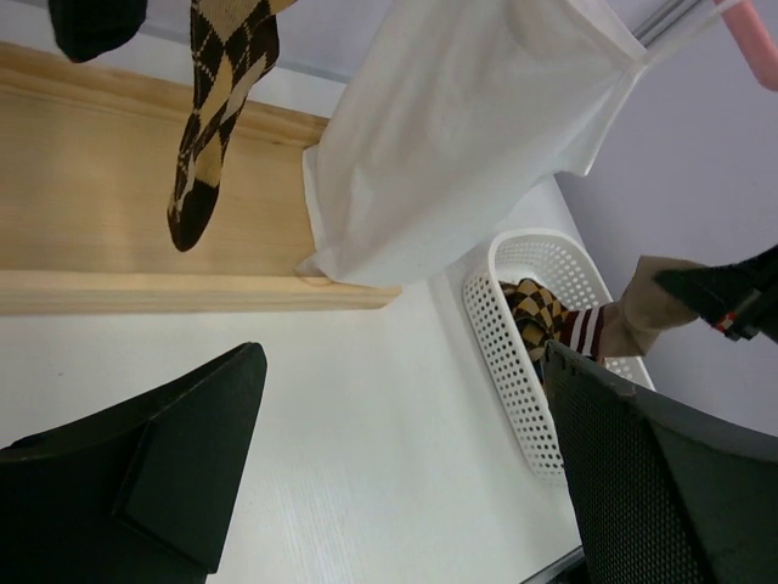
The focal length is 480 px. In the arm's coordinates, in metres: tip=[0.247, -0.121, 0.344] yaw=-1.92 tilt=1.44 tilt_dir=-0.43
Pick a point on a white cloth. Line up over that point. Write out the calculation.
White cloth: at (474, 100)
Going straight down, the gripper lands at: (191, 491)
Error right in the image ≈ 0.118 m
Error up in the image ≈ 0.286 m
Image right, in the arm's axes = (cos(yaw), sin(yaw)) = (cos(-1.92), sin(-1.92)) = (-0.342, -0.940)
Image up, in the arm's axes = (-sin(yaw), cos(yaw)) = (0.940, -0.342)
Move = error right × image right + error up × image up = 0.118 × (-0.342, -0.940) + 0.286 × (0.940, -0.342) = (0.228, -0.209) m
Goal = tip + move = (0.247, -0.121) + (0.228, -0.209) = (0.475, -0.330) m
Length of the move = √(0.228² + (-0.209)²) = 0.309 m
Lined up before moving (within 0.02 m)? 0.309 ≥ 0.02, so no
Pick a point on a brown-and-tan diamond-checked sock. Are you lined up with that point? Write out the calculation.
Brown-and-tan diamond-checked sock: at (234, 33)
Going straight down, the gripper lands at: (191, 491)
Error right in the image ≈ -0.072 m, ignoring height (the point only appears right of the landing spot because of the viewpoint)
Error up in the image ≈ 0.182 m
Image right, in the arm's axes = (cos(yaw), sin(yaw)) = (cos(-1.92), sin(-1.92)) = (-0.342, -0.940)
Image up, in the arm's axes = (-sin(yaw), cos(yaw)) = (0.940, -0.342)
Move = error right × image right + error up × image up = -0.072 × (-0.342, -0.940) + 0.182 × (0.940, -0.342) = (0.196, 0.005) m
Goal = tip + move = (0.247, -0.121) + (0.196, 0.005) = (0.443, -0.116) m
Length of the move = √(0.196² + 0.005²) = 0.196 m
Lined up (within 0.02 m)? 0.196 ≥ 0.02, so no
